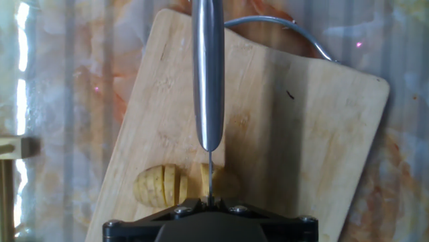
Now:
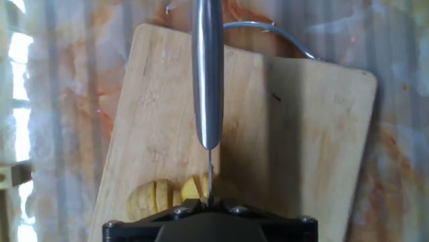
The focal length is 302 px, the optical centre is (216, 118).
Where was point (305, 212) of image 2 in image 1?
[305, 210]
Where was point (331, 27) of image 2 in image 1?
[350, 30]
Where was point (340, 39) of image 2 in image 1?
[357, 44]
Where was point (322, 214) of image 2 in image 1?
[321, 212]
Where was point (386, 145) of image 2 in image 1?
[390, 151]
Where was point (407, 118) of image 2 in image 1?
[413, 127]
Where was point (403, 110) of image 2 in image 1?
[410, 119]
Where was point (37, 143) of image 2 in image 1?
[47, 118]
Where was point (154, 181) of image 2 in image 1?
[162, 166]
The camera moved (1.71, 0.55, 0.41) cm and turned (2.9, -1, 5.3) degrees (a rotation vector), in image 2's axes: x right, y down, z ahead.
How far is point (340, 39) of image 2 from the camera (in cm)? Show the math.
Match in image 1: (357, 44)
Lens distortion: small
Corrected for the turn = (357, 44) rotated by (-2.9, 1, -5.3) degrees = (355, 47)
Shift in x = 355 - 340 = 15 px
Pixels from centre = 355 - 216 = 139 px
Depth = (focal length × move right - pixels from centre × move ahead) / shift = (302 × 1.71 - 139 × 0.41) / 15 = (516.42 - 56.99) / 15 = 459.43 / 15 = 30.6 cm
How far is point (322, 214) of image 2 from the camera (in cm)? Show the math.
Match in image 1: (321, 212)
Lens distortion: small
Corrected for the turn = (321, 212) rotated by (-2.9, 1, -5.3) degrees = (338, 219)
Shift in x = 338 - 322 = 16 px
Pixels from centre = 338 - 216 = 122 px
Depth = (focal length × move right - pixels from centre × move ahead) / shift = (302 × 1.71 - 122 × 0.41) / 16 = (516.42 - 50.02) / 16 = 466.4 / 16 = 29.1 cm
